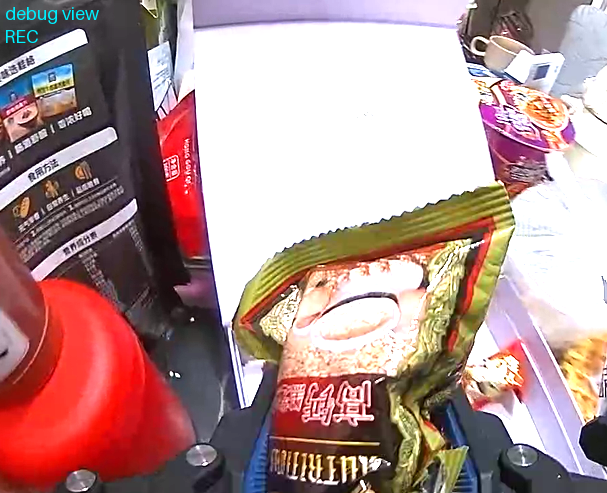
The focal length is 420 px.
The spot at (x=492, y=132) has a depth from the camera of 37.3 cm.
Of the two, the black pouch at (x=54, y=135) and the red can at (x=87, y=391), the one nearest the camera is the red can.
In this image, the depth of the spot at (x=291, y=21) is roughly 29.1 cm.
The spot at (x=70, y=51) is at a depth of 16.0 cm.
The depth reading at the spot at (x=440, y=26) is 31.4 cm.
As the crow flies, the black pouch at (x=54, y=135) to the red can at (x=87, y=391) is 12.2 cm.
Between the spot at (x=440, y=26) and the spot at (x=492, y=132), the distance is 12.2 cm.
